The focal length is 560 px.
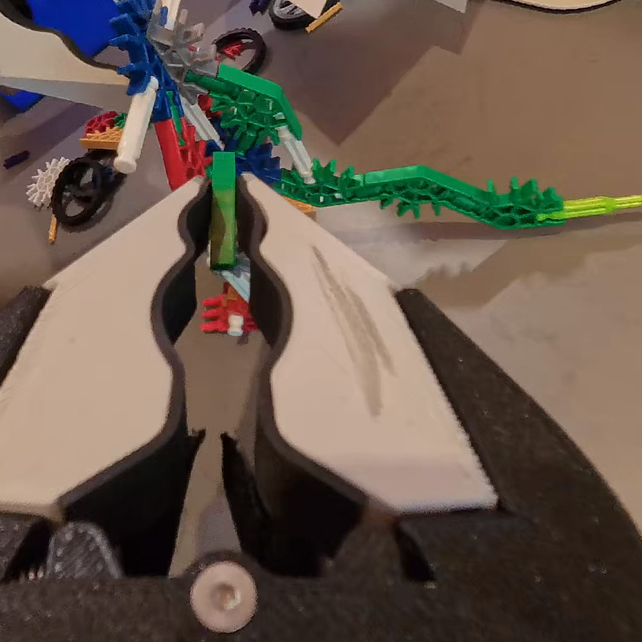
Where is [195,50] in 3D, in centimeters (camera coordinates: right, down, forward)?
(-3.8, -8.1, 15.2)

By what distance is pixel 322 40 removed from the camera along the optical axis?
0.32m

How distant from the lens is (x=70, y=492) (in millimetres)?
63

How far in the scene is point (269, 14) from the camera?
33.6cm

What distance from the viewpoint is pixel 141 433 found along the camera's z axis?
0.07m

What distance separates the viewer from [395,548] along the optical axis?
0.07m

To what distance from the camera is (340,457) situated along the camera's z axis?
7.3cm

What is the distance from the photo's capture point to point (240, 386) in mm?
241

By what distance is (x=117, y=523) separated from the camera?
2.75 inches

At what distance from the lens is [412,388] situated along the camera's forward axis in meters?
0.08
